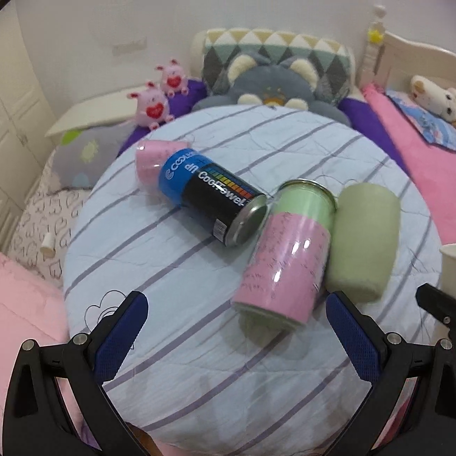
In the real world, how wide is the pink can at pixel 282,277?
6.0cm
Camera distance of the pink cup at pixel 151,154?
22.6cm
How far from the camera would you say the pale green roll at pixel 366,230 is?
16.6cm
